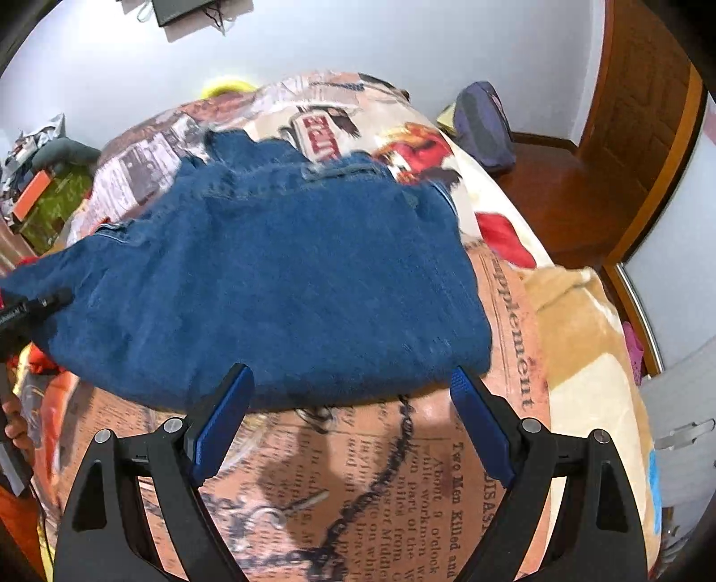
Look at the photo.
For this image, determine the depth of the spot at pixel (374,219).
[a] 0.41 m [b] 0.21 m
b
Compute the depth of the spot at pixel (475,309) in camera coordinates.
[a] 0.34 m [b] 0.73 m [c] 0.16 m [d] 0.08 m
c
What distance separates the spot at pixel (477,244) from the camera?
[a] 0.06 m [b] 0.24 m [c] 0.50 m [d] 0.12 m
b
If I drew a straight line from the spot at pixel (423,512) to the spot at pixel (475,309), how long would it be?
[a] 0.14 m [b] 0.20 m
a
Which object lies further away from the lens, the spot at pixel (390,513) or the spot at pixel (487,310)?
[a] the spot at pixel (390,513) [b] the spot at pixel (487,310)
b
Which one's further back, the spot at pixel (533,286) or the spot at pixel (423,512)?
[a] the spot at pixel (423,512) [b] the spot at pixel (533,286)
b
